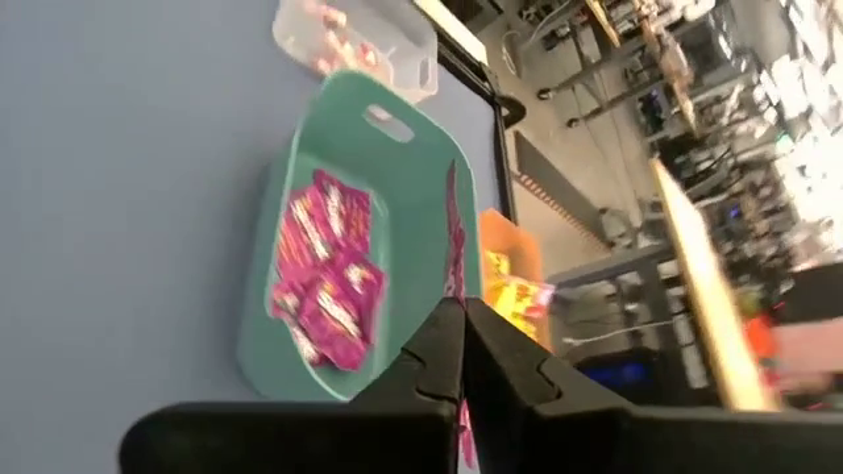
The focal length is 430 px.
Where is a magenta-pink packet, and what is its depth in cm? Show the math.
Position in the image: (349, 203)
Endpoints: (338, 179), (365, 252)
Size in pixels = sqrt((365 - 338)^2 + (252 - 179)^2) = 78 px
Real size: about 8.4 cm
Distance from the camera = focal length * real size / size in pixels = 430 * 8.4 / 78 = 46.3 cm
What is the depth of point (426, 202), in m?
0.473
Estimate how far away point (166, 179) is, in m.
0.333
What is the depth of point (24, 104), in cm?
28.2
